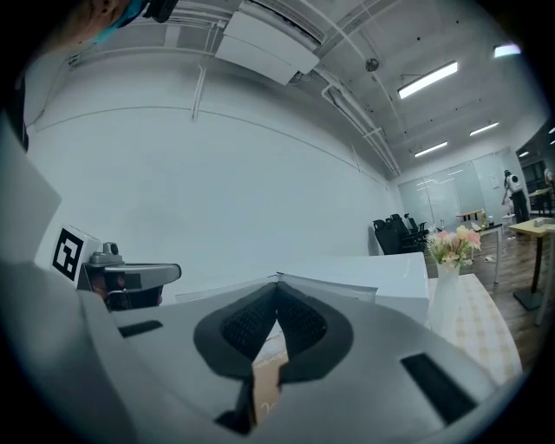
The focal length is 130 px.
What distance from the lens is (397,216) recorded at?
2.957 meters

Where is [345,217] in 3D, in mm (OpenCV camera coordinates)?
(818, -24, 1480)

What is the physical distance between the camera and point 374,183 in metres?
2.616

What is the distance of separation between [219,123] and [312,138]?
3.628 feet

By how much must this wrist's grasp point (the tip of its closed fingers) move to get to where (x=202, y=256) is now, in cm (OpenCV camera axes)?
(-38.6, 14.1, 50.9)

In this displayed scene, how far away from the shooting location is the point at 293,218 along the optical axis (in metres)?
1.013

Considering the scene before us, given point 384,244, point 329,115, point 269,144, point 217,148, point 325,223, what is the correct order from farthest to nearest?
point 329,115
point 384,244
point 325,223
point 269,144
point 217,148

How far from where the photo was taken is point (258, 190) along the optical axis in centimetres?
88.5

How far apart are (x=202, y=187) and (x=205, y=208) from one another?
125mm

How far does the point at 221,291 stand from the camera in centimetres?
35.0

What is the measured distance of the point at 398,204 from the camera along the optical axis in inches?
152.47

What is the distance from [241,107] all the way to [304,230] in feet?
3.979

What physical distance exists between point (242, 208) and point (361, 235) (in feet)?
5.497

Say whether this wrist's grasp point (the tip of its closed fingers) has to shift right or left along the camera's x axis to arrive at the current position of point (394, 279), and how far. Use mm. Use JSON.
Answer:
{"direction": "right", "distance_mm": 250}

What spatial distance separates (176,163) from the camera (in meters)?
0.608

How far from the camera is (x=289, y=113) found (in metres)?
1.300

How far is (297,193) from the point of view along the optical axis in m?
1.084

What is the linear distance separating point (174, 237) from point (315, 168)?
4.426 feet

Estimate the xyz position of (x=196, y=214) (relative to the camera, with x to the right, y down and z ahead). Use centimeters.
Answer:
(-43.7, -2.5, 63.7)

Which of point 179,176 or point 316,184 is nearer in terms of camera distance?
point 179,176

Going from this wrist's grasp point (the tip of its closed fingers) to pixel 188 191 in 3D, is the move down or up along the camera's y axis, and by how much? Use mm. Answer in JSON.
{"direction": "up", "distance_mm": 207}

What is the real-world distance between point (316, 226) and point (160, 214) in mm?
1130

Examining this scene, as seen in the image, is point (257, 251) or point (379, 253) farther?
point (379, 253)

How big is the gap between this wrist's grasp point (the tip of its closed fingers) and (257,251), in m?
0.713

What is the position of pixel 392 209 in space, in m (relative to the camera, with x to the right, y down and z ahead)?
(3.734, -0.319, 3.467)

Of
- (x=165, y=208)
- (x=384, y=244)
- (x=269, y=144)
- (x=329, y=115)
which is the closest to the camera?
(x=165, y=208)

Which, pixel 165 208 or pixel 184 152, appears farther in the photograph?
pixel 184 152
